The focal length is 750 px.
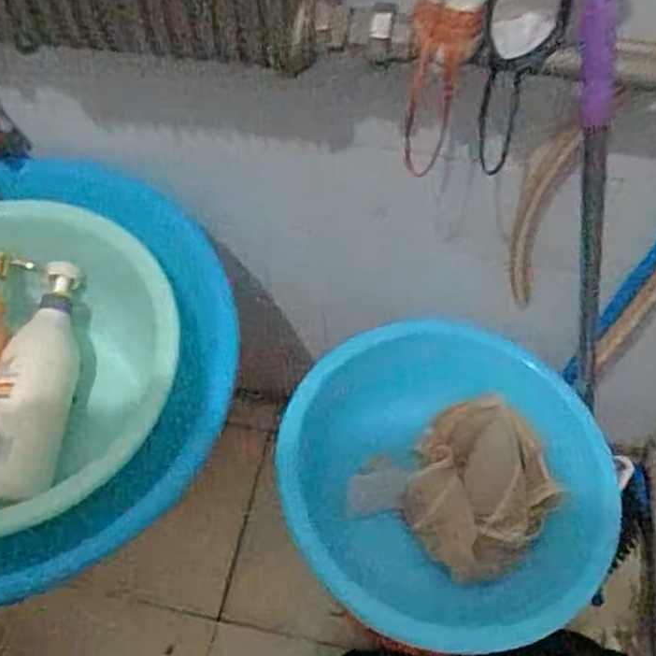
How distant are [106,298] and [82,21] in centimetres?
35.3

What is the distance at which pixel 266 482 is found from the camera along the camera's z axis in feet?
3.74

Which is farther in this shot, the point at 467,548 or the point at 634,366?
the point at 634,366

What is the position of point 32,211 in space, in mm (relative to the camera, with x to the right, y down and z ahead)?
(-317, -125, 809)

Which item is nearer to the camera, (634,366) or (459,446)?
(459,446)

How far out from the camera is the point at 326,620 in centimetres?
108.4

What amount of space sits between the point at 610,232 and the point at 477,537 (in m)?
0.35

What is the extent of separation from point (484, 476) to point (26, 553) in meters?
0.47

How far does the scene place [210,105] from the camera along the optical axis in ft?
2.38

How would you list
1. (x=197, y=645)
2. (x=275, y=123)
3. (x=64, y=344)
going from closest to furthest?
(x=275, y=123), (x=64, y=344), (x=197, y=645)

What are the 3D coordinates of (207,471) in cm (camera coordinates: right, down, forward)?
(-18.2, 21.8, 114.5)

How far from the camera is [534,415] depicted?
85.2cm

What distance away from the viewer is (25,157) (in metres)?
0.81

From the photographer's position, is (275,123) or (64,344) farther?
(64,344)

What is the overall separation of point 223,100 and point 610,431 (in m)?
0.68

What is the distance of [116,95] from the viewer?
2.448 ft

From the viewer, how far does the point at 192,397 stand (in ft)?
2.48

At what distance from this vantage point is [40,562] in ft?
2.11

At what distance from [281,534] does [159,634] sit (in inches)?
8.57

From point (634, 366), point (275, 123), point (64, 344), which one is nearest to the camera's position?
point (275, 123)

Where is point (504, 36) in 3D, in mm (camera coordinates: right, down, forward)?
(127, -210, 537)

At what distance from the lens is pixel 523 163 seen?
70.2 cm

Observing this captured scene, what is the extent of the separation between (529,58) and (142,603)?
0.90 m
